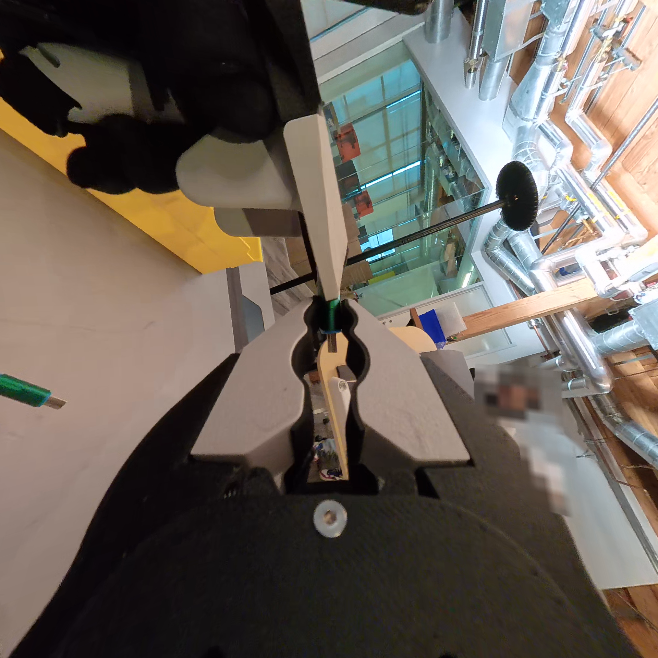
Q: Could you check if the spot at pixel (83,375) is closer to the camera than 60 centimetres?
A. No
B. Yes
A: B. Yes
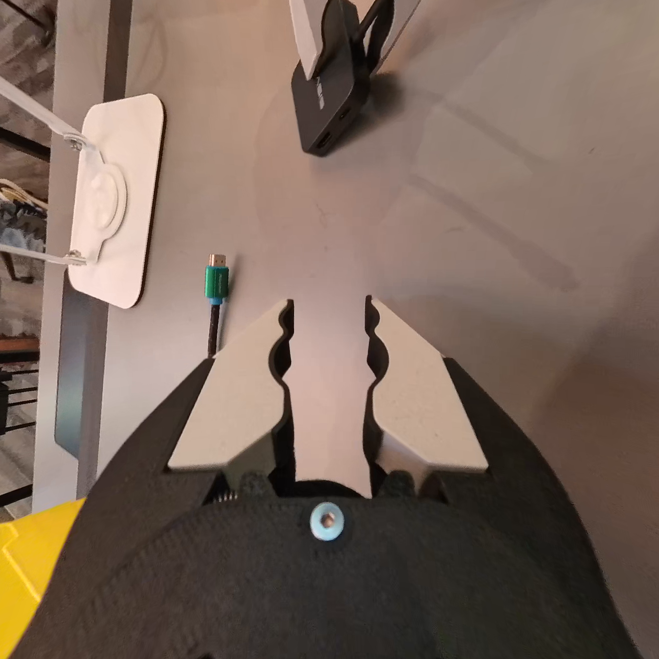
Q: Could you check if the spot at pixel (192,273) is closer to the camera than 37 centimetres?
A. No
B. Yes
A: B. Yes
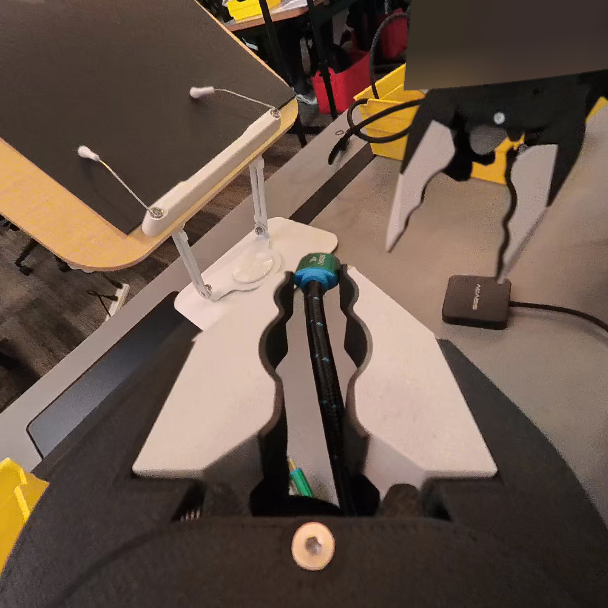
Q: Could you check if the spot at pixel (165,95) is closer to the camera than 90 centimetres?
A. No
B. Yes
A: B. Yes
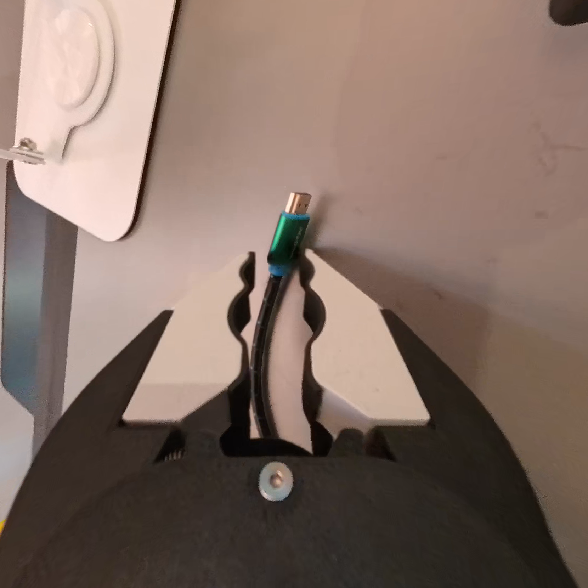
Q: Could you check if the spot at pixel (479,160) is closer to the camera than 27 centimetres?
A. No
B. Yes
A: B. Yes
